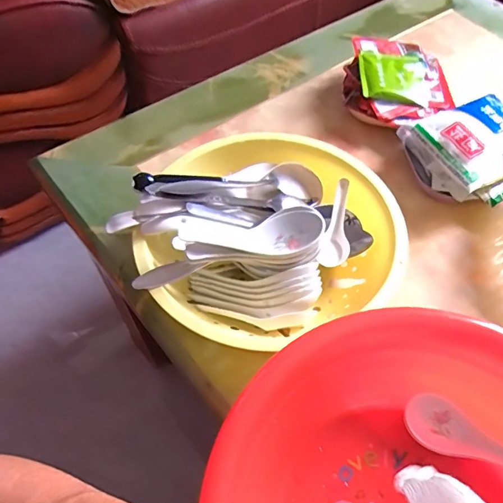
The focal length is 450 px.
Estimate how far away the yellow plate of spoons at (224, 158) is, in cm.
45.0
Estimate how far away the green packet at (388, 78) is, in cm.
57.6
